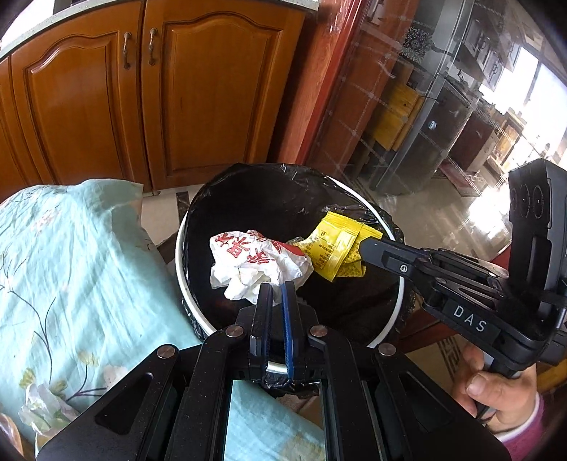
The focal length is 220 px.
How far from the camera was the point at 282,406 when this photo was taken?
13.0 centimetres

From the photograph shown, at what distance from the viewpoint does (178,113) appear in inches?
22.14

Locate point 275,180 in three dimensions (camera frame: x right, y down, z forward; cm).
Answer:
(-0.8, -5.2, 22.7)

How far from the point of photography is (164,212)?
778 millimetres

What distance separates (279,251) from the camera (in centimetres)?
12.4

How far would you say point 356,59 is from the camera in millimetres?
421

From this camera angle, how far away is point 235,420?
10.9 cm

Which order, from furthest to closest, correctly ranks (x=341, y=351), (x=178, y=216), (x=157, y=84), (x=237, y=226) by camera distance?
(x=178, y=216), (x=157, y=84), (x=237, y=226), (x=341, y=351)

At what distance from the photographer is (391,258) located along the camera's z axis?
134mm

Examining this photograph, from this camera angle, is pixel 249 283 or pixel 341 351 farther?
pixel 249 283

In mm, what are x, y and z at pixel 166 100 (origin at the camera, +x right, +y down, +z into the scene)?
(-338, -383, 508)

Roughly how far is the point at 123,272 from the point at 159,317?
52 millimetres

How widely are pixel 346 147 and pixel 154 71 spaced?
0.571 meters

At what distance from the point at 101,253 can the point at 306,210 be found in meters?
0.226

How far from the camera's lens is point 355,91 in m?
0.460

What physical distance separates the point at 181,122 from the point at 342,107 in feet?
1.588

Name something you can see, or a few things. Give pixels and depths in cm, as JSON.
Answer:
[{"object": "crumpled white-and-red paper wrapper", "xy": [256, 264], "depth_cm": 12.0}, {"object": "yellow snack packet", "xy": [337, 248], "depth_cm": 15.9}, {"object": "black-lined trash bin", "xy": [357, 202], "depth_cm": 24.1}]

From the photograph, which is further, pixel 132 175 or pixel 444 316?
pixel 132 175
